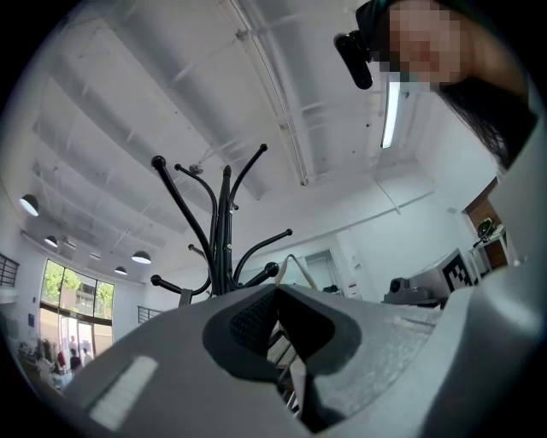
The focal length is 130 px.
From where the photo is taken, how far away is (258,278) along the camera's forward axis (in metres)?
0.179

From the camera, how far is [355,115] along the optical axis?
1.606 metres

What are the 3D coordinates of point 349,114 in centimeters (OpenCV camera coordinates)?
(122.6, -177.6, 160.7)

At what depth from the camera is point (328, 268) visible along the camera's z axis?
3.849 metres

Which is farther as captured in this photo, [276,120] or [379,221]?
[379,221]

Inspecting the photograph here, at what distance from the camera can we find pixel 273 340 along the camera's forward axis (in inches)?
29.84

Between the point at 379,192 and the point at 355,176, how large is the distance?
61.3 centimetres

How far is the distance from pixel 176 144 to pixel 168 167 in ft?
1.837

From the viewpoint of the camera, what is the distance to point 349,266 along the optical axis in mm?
2996

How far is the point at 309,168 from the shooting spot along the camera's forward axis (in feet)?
8.184

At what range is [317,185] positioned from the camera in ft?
9.172

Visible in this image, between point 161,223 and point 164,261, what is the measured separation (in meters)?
1.501

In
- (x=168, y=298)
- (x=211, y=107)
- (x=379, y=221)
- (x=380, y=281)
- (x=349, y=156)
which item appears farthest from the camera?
(x=168, y=298)

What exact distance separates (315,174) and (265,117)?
5.135 ft

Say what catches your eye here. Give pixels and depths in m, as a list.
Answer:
- low hook (272, 269): 0.173 m

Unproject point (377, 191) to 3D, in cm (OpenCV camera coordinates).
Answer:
(206.3, -60.3, 218.3)

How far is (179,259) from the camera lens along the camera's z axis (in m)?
3.334

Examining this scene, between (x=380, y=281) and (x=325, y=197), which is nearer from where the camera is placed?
(x=380, y=281)
